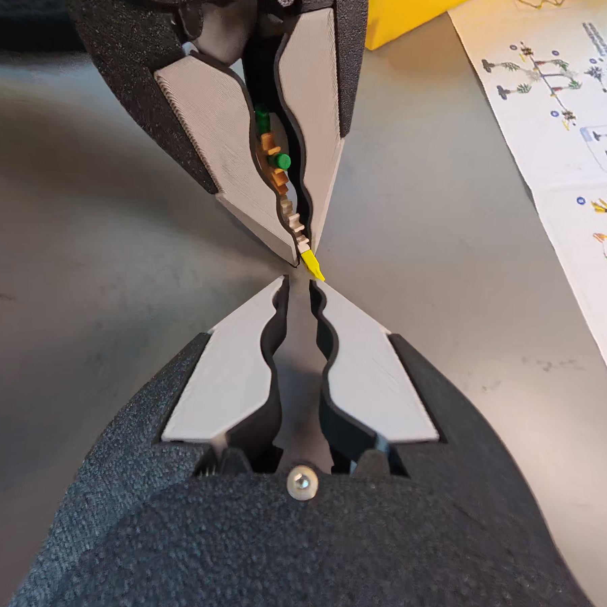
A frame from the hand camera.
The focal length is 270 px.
Going straight from the instruction sheet at (555, 133) to the yellow box at (405, 10) covers 15.4 cm.
Between pixel (558, 287) and the yellow box at (405, 10), the greater distance from the camera belongs to the yellow box at (405, 10).
Pixel (558, 287) lies at a distance from pixel (104, 263) of about 29.2 cm.
The instruction sheet at (555, 133) sits 22.1 cm from the camera.
The Euclidean distance from pixel (19, 226) to pixel (379, 387) measures 23.6 cm.
Between pixel (17, 322) and pixel (441, 83), the more distant from the lens is pixel (441, 83).
The real-world distance between pixel (17, 322) and pixel (490, 305) is approximately 28.4 cm.
With pixel (379, 387) set to zero depth, pixel (490, 305) sits at 9.8 cm.
